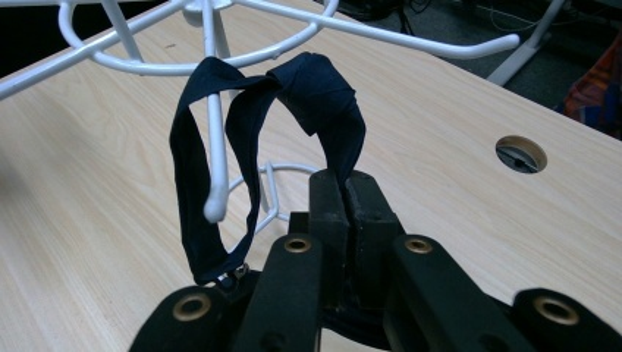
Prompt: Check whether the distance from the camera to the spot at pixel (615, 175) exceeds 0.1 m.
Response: Yes.

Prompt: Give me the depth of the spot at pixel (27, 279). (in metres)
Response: It's 0.27 m away.

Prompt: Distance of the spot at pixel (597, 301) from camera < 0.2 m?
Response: No.

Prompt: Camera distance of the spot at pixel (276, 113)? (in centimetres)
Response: 36 cm.

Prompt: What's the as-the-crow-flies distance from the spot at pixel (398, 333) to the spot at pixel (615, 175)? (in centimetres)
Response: My estimate is 37 cm.

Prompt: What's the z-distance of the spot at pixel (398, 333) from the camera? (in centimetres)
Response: Looks like 7 cm.

